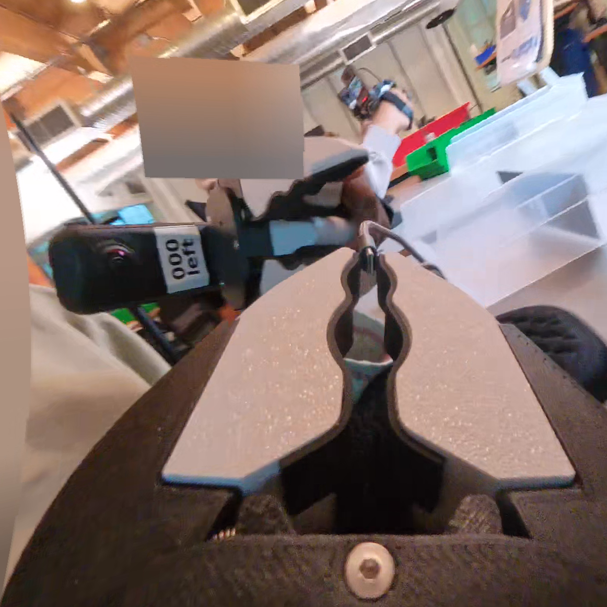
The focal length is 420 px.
the surface at <511, 55> camera range = 1.052 m.
the surface at <474, 412> camera range = 0.072 m.
the surface at <243, 394> camera range = 0.081 m.
the surface at <222, 284> camera range = 0.279 m.
the surface at <493, 276> camera range = 0.376 m.
the surface at <492, 476> camera range = 0.062 m.
est. distance the surface at <492, 476> to the surface at <222, 284> = 0.234 m.
